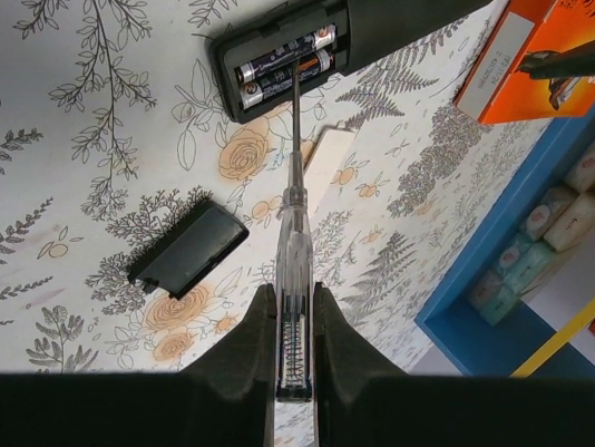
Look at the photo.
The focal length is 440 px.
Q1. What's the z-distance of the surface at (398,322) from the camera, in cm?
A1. 56.2 cm

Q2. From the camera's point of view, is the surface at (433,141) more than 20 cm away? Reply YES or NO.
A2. YES

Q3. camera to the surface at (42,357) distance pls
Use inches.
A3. 8.6 in

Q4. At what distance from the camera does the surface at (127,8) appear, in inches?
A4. 5.4 in

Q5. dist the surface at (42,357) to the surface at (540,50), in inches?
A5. 12.9 in

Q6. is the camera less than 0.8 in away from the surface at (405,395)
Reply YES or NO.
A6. NO

